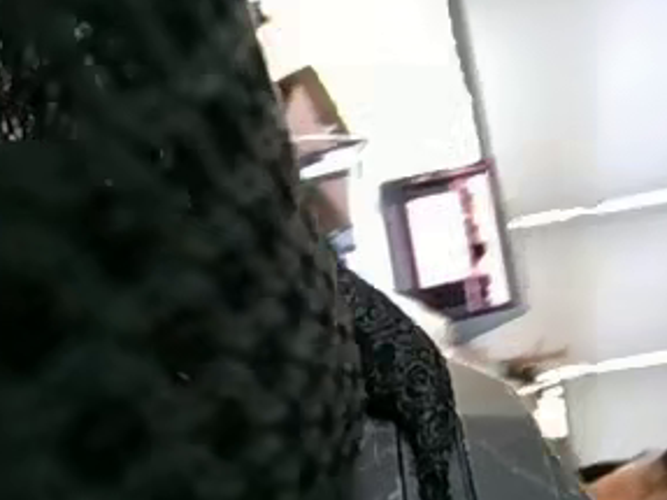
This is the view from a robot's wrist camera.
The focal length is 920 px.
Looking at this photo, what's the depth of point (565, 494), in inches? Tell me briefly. Approximately 2.9 in.
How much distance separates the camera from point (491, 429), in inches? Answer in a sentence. That's 3.0 in.
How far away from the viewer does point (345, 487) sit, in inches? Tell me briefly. Maybe 2.7 in.
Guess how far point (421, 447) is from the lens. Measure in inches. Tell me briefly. Estimated at 2.9 in.
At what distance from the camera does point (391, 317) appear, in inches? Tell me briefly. Roughly 3.4 in.
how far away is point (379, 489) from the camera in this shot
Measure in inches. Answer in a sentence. Its depth is about 2.8 in.
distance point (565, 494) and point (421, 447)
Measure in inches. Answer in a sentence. They're about 0.5 in apart.
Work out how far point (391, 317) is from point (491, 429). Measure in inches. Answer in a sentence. It comes to 0.6 in.
